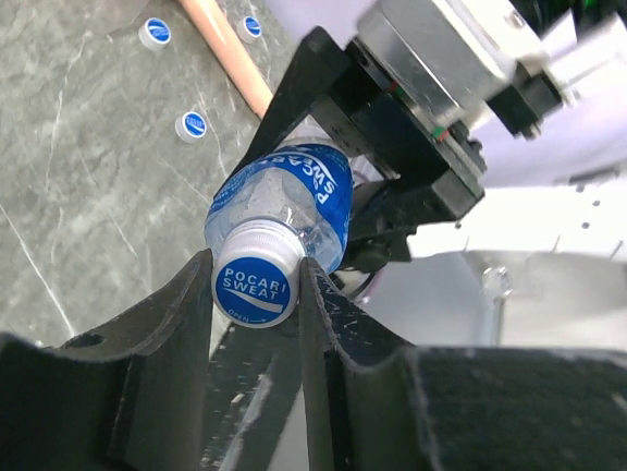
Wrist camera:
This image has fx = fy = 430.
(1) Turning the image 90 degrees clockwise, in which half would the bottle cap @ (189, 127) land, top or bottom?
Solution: Top.
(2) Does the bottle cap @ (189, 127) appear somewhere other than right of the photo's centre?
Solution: Yes.
